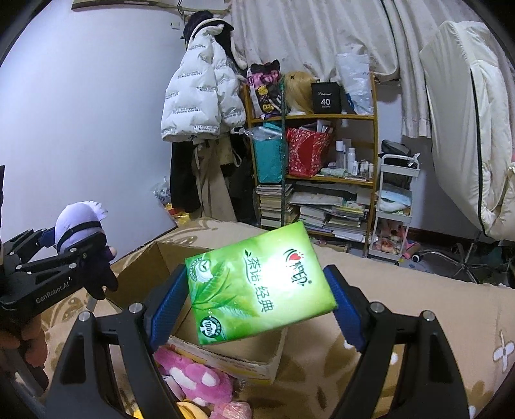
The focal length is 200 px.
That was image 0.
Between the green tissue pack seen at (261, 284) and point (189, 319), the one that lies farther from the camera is point (189, 319).
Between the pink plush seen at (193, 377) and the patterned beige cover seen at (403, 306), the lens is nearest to the pink plush.
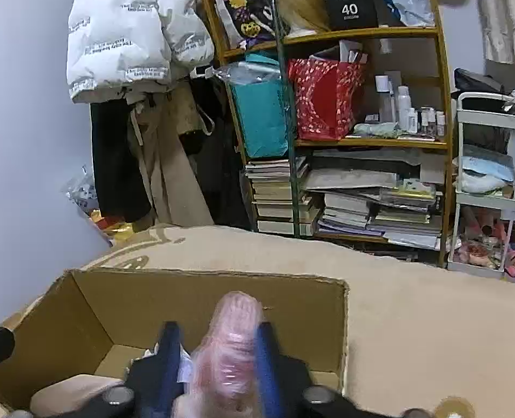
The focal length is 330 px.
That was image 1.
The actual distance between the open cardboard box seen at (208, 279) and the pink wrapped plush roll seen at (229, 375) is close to 0.13 metres.
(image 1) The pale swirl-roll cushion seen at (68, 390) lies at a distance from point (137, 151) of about 0.98 metres.
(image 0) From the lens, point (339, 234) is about 1.03 metres away.
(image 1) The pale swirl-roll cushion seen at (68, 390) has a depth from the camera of 0.20 metres.
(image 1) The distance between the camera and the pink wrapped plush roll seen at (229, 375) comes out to 0.11 metres.
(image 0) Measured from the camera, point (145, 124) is 1.07 metres away.
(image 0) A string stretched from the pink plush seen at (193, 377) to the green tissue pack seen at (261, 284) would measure 0.19 metres.
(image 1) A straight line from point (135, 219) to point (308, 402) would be 1.17 metres long.
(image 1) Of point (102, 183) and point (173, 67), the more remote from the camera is point (102, 183).
